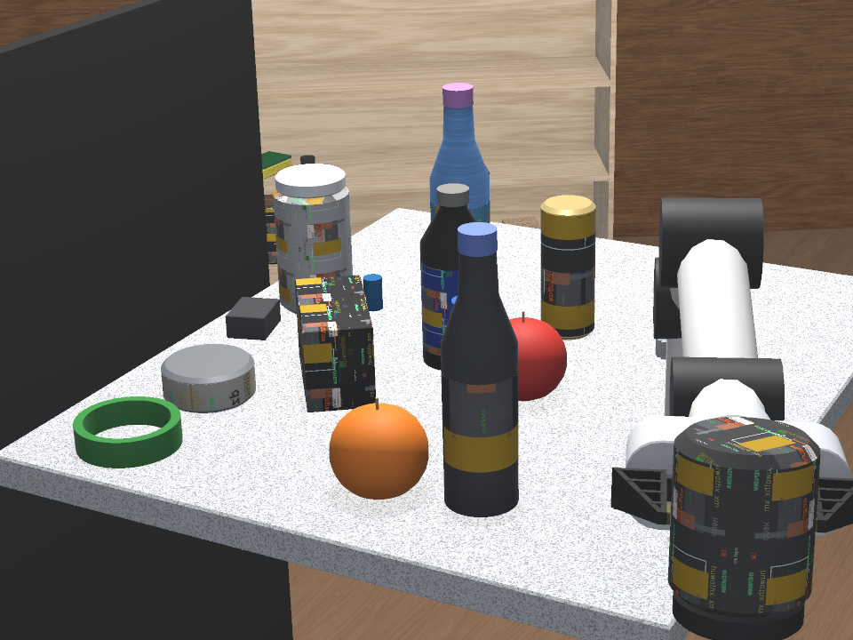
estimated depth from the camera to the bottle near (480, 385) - 1.3m.
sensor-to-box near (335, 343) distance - 1.5m.
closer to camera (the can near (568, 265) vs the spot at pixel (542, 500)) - The spot at pixel (542, 500).
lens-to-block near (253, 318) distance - 1.7m.
